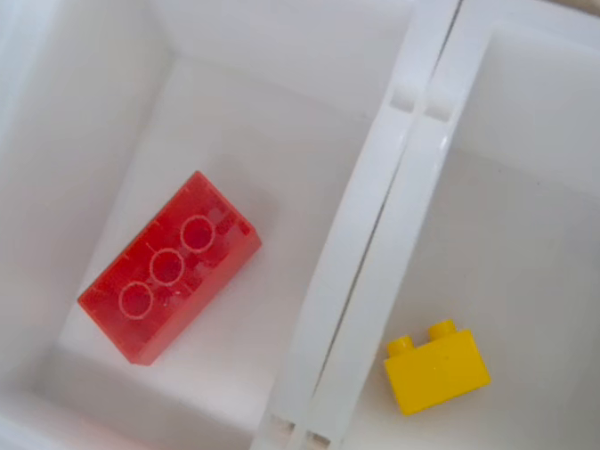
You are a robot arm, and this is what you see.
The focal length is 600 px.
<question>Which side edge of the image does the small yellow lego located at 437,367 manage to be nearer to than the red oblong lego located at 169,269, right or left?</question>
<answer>Right</answer>
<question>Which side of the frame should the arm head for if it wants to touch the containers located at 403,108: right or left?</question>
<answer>Right</answer>
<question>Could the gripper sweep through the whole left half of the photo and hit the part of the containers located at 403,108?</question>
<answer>No</answer>
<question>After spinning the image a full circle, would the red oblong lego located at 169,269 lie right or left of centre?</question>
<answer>Left</answer>
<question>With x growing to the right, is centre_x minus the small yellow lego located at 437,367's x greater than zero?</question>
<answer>No</answer>
